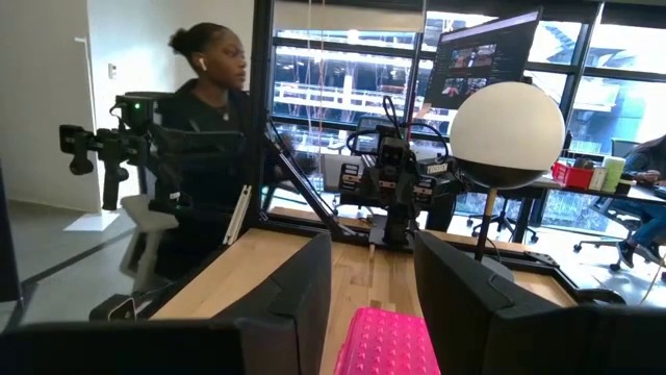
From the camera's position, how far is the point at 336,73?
3.208 m

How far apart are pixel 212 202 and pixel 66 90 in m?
2.051

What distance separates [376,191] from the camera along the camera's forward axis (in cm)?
67.3

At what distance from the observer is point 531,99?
0.599 metres

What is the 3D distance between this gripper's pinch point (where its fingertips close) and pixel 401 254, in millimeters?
700

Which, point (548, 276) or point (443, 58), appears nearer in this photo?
point (548, 276)

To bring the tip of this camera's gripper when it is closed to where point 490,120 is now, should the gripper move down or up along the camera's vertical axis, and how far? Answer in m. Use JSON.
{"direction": "up", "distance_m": 0.145}

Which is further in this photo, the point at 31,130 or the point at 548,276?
the point at 31,130

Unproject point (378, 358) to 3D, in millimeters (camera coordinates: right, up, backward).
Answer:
(46, -186, -369)

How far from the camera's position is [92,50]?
207.9 centimetres

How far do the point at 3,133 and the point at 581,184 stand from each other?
3.892 metres

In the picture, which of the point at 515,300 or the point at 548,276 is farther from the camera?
the point at 548,276

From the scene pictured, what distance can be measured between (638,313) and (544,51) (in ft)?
12.879

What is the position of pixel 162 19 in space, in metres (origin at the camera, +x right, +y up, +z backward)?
(-1.244, 1.215, -2.393)

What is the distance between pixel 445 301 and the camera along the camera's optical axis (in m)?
0.077

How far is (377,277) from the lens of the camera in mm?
669

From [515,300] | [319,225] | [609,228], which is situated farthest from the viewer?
[609,228]

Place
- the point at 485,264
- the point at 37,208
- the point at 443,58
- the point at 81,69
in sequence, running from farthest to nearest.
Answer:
the point at 37,208 → the point at 81,69 → the point at 443,58 → the point at 485,264

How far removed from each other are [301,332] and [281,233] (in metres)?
0.758

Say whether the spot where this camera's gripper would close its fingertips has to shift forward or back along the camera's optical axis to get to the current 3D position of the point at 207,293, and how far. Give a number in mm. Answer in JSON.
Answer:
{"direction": "forward", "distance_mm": 442}

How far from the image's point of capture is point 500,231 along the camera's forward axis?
3300 mm

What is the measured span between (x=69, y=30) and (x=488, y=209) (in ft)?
8.507

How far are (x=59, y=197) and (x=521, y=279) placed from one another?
2.881m

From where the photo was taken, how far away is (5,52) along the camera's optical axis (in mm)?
2114

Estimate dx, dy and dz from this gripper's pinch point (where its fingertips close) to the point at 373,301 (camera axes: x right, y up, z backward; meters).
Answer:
(0.053, -0.177, -0.480)

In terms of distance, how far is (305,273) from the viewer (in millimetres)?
76

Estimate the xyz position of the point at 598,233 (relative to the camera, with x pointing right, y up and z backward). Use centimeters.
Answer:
(269.3, -45.8, -343.1)
